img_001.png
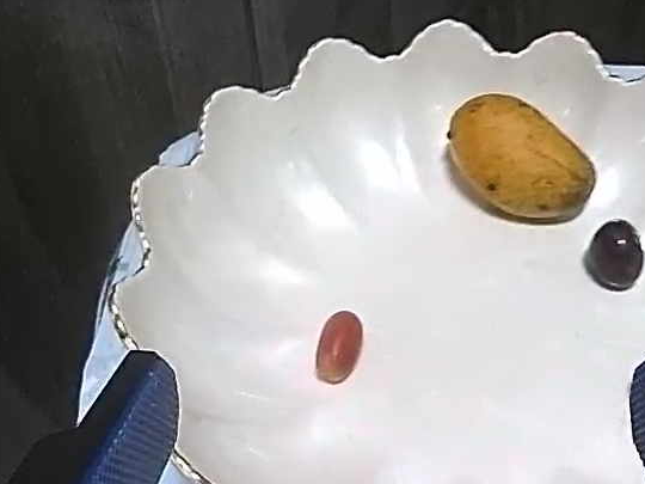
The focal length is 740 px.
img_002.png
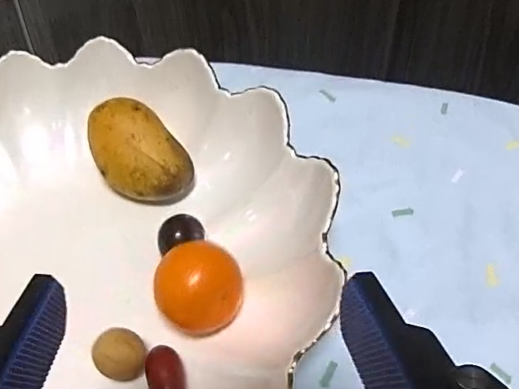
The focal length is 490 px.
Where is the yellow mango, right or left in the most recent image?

left

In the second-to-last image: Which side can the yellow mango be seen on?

right

